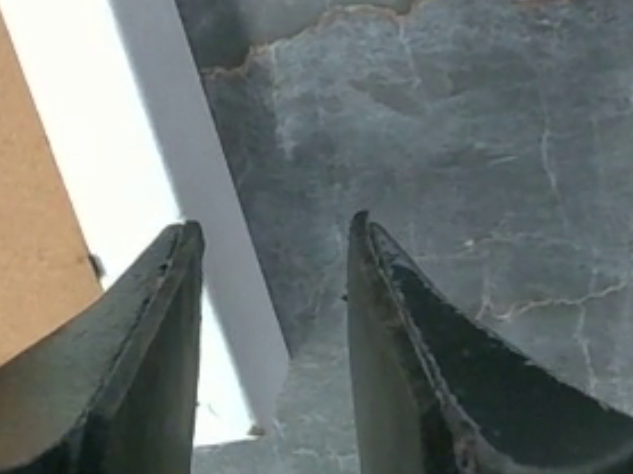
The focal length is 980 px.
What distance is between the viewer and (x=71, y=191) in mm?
167

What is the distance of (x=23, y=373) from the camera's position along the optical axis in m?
0.089

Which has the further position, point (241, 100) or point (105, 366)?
point (241, 100)

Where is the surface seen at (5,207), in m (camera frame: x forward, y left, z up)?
(0.183, 0.059, 0.006)

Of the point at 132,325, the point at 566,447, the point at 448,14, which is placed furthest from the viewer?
the point at 448,14

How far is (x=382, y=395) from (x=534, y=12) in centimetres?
7.9

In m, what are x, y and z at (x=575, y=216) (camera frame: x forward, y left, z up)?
(0.168, -0.044, 0.004)

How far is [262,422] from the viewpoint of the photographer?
17.7 cm

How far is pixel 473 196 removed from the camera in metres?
0.170

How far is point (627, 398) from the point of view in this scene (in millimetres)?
181

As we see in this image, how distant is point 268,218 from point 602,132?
5.9 cm

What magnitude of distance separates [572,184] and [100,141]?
7.9 centimetres

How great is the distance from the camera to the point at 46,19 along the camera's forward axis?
154 millimetres

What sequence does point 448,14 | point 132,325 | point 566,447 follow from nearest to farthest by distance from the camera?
point 566,447 < point 132,325 < point 448,14

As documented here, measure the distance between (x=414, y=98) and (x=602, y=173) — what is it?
34 mm

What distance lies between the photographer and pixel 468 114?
16.4 cm

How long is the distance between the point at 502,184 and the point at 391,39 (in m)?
0.031

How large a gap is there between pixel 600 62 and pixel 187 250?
0.074 m

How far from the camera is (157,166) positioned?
0.159 m

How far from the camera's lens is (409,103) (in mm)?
165

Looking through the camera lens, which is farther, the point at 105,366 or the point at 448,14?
the point at 448,14

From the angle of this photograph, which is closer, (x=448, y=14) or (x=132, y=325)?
(x=132, y=325)

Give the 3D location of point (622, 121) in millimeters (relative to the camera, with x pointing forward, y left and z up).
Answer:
(160, -50, 19)
